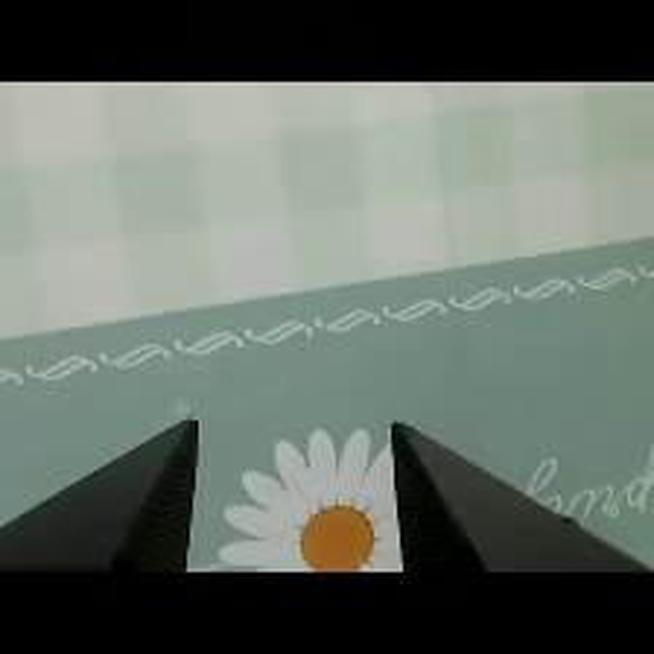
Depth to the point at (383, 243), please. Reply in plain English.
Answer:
The point at (383, 243) lies at roughly 35.1 centimetres from the camera.
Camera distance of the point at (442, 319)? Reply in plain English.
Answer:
As far as I can tell, the point at (442, 319) is 35.9 centimetres from the camera.
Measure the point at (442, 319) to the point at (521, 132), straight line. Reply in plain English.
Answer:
The distance of the point at (442, 319) from the point at (521, 132) is about 10.2 centimetres.
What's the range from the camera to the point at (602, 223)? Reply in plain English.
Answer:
The range from the camera to the point at (602, 223) is 36.7 centimetres.
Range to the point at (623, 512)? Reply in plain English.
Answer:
In this image, the depth of the point at (623, 512) is roughly 38.5 centimetres.
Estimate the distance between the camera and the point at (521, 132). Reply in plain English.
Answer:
As far as I can tell, the point at (521, 132) is 35.5 centimetres from the camera.
